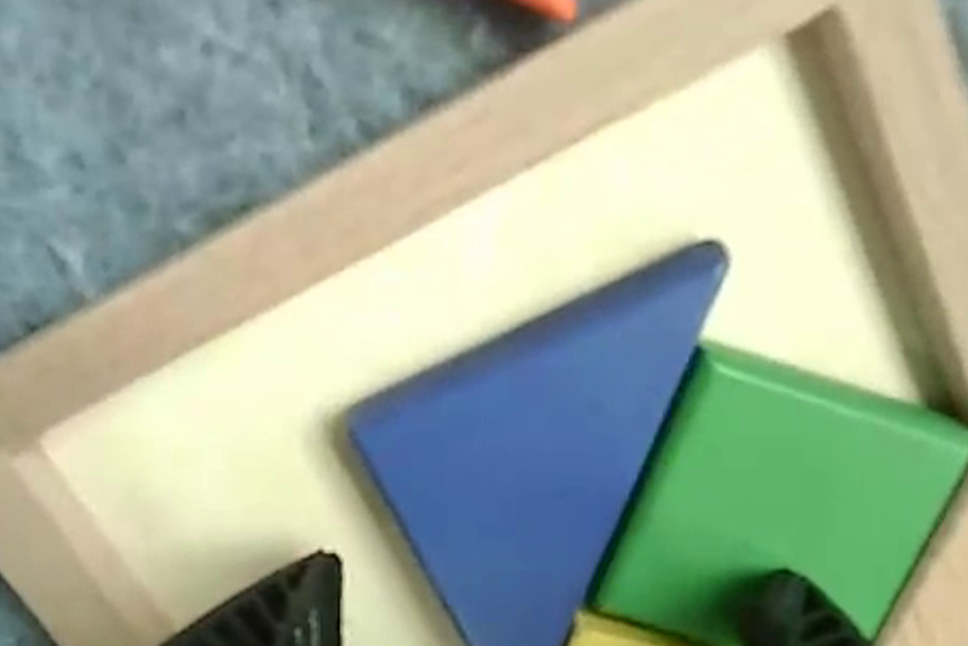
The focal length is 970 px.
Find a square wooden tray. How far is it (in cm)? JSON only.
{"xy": [401, 164], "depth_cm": 10.0}
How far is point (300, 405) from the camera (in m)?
0.12
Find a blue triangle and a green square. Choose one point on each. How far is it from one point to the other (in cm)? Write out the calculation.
Blue triangle: pixel (543, 455), depth ≈ 11.2 cm
Green square: pixel (788, 498), depth ≈ 11.3 cm
Offset in the image plane ≈ 2.9 cm
Depth offset = 11.3 − 11.2 = 0.1 cm
Distance = √(offset in the image plane² + depth offset²) = √(2.9² + 0.1²) = 2.9 cm
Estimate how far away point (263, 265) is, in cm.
10.4
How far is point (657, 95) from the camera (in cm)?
9.7
